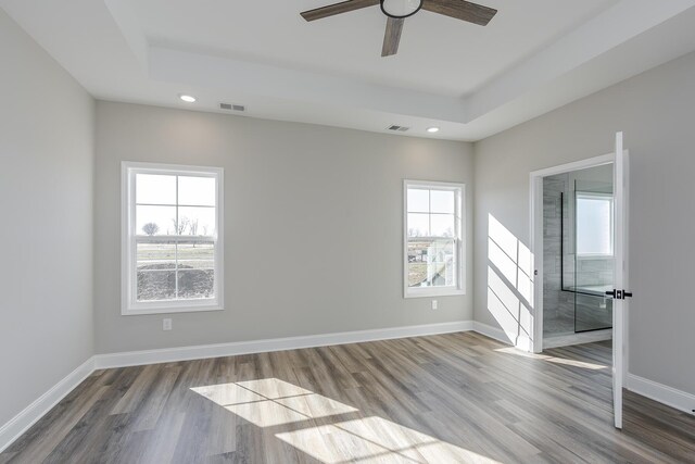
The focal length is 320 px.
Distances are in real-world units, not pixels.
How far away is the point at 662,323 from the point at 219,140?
14.9ft

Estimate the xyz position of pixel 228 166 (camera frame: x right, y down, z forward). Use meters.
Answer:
(-1.37, -0.75, 3.75)

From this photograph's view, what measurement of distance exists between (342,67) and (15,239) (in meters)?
3.00

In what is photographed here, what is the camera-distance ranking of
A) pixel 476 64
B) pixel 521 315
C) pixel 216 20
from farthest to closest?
pixel 521 315
pixel 476 64
pixel 216 20

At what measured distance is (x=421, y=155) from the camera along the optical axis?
4.59m

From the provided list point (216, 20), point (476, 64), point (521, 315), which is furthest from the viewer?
point (521, 315)

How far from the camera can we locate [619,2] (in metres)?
2.35

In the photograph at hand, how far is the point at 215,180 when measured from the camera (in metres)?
3.75

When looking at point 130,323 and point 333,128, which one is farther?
point 333,128

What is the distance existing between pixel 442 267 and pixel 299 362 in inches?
96.6

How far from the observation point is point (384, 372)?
3.26m

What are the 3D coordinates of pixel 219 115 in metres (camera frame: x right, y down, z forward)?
(-1.47, -1.34, 3.74)

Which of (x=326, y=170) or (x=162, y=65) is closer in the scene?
(x=162, y=65)

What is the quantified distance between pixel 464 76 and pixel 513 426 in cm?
325

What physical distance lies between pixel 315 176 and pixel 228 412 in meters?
2.67

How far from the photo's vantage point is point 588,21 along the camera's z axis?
2568 mm

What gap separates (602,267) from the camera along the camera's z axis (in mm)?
4879

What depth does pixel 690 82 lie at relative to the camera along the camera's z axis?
2504 millimetres

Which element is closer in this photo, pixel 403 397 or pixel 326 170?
pixel 403 397

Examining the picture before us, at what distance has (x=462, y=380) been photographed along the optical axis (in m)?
3.05

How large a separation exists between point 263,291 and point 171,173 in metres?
1.69

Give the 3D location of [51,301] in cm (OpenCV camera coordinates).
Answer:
(-236, 55, 259)

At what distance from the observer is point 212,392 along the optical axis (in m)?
2.80
